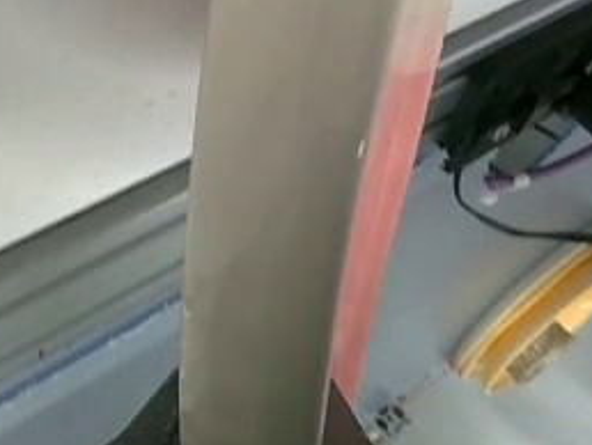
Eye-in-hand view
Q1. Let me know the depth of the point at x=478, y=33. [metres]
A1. Roughly 0.363 metres from the viewpoint.

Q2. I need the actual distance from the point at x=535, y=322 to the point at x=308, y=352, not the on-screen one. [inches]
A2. They're about 29.2 inches apart.

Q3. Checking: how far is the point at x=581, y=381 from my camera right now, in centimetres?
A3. Around 106.0 centimetres.

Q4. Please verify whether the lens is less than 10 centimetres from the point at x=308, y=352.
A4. yes

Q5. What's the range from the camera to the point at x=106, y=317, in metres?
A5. 0.327 metres or so.

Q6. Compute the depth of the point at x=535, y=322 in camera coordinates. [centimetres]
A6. The point at x=535, y=322 sits about 79.2 centimetres away.

